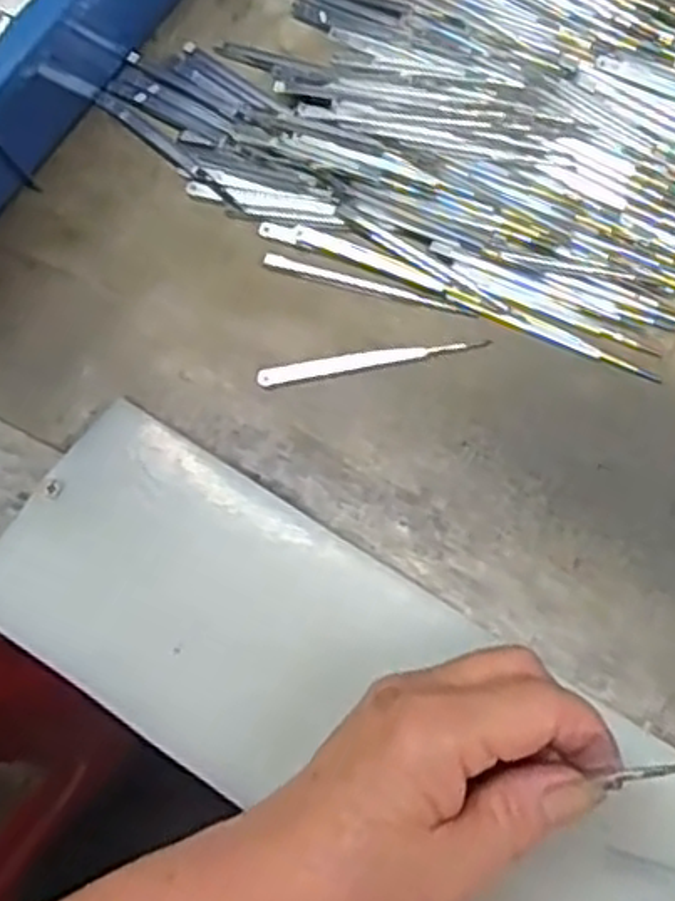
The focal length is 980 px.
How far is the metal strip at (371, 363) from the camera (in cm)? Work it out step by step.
Edges: (255, 380), (488, 339)
Actual size: about 9.8 cm
Size in the image = sqrt((488 - 255)^2 + (380 - 339)^2) = 237 px
Distance = focal length * actual size / size in the image = 980 * 9.8 / 237 = 40.5 cm
